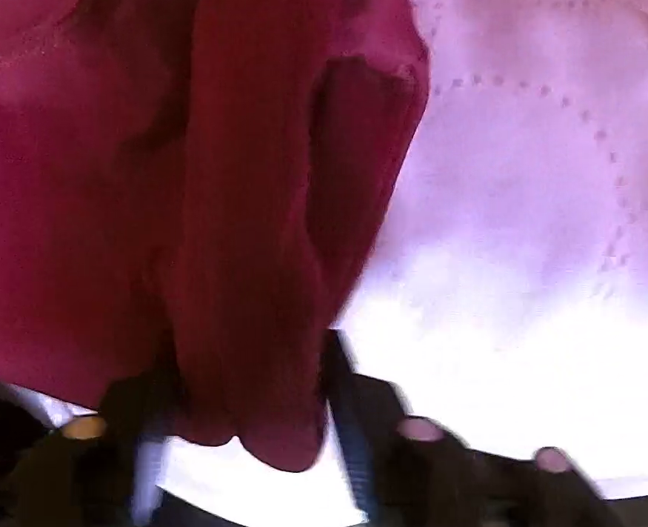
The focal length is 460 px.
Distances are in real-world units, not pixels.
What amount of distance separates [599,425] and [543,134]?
3.89 inches

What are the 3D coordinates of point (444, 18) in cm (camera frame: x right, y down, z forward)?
(5.4, -9.9, 16.7)

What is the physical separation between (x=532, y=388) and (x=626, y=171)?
8.0 cm

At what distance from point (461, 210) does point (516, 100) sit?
0.049 meters

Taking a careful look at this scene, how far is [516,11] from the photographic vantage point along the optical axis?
160 millimetres

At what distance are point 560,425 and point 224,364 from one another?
0.351 feet

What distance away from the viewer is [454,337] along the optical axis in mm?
139

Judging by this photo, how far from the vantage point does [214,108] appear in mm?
98

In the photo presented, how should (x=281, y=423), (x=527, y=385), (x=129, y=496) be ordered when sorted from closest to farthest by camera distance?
(x=129, y=496) → (x=281, y=423) → (x=527, y=385)

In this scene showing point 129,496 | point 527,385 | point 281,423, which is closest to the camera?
point 129,496

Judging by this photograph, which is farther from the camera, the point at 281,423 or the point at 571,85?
the point at 571,85

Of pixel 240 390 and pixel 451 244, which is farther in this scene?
pixel 451 244

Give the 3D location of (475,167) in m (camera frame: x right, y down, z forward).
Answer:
(0.052, -0.031, 0.148)

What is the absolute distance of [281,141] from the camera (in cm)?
9.6

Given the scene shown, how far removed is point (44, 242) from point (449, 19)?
18.7 cm

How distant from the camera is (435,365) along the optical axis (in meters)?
0.140

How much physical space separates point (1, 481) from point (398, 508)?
0.067 m

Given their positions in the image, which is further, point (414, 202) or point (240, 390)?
point (414, 202)

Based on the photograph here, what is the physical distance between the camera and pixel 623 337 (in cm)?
12.4

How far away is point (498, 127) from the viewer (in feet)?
0.489

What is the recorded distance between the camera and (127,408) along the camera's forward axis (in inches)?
3.07

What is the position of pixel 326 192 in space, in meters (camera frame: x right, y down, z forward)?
(0.001, -0.021, 0.137)

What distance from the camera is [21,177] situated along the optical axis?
0.158 metres
